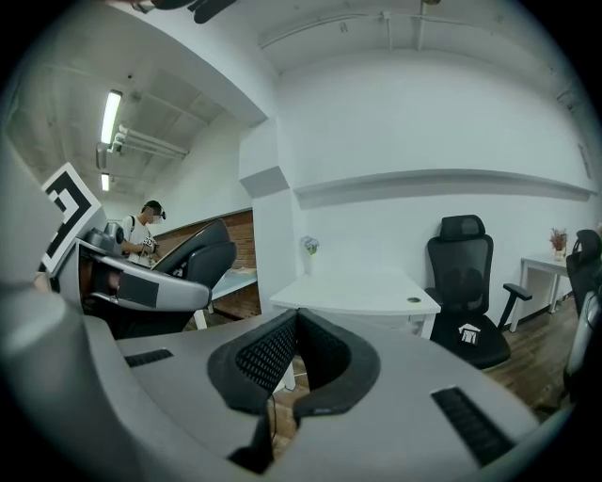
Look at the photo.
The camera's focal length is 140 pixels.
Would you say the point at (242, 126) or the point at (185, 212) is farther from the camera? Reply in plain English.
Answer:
Of the pair the point at (242, 126) and the point at (185, 212), the one farther out is the point at (185, 212).
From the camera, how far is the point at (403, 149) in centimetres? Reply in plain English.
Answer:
The z-distance from the camera to the point at (403, 149) is 77.2 cm.
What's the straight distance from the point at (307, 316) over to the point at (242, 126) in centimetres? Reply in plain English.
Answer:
Measured in 3D, the distance from the point at (307, 316) to the point at (242, 126) is 163.5 cm.
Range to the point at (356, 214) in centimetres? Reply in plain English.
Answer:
Along the camera's viewing axis, the point at (356, 214) is 107.1 cm out.
